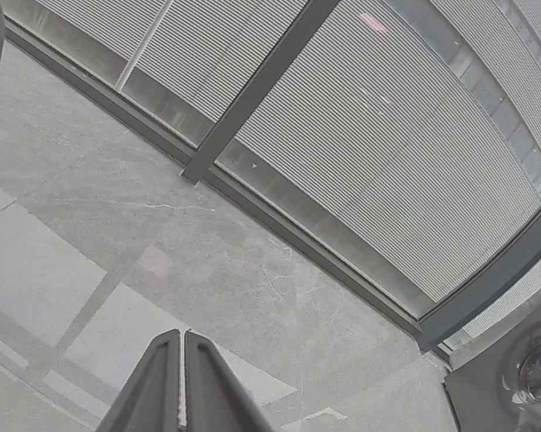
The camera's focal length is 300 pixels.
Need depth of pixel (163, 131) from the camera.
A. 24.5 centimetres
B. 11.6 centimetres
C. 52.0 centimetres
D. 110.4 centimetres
D
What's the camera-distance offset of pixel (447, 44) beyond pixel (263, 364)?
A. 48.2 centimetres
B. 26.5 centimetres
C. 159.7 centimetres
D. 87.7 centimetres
B
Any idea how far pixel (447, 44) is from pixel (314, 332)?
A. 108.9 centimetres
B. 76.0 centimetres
A
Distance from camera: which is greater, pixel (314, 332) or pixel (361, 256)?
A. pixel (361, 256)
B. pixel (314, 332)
A
